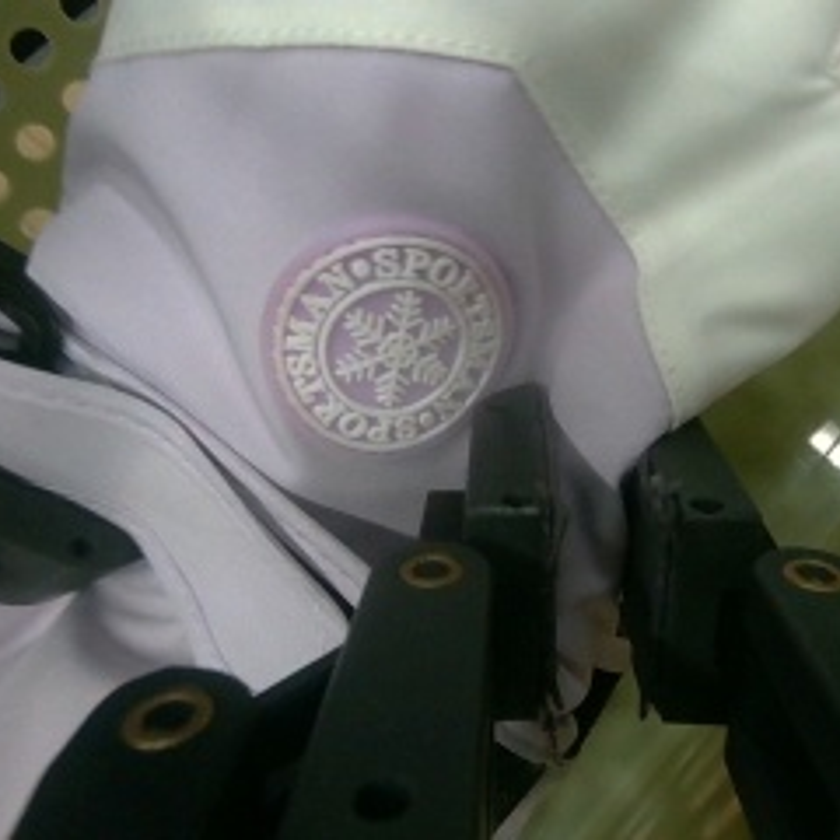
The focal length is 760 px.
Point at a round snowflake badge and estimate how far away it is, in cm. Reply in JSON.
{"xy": [386, 320], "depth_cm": 8.5}
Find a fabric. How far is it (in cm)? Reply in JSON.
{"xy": [425, 201], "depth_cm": 8.0}
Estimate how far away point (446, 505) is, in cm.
8.6
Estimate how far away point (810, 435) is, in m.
0.16
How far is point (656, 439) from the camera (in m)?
0.09
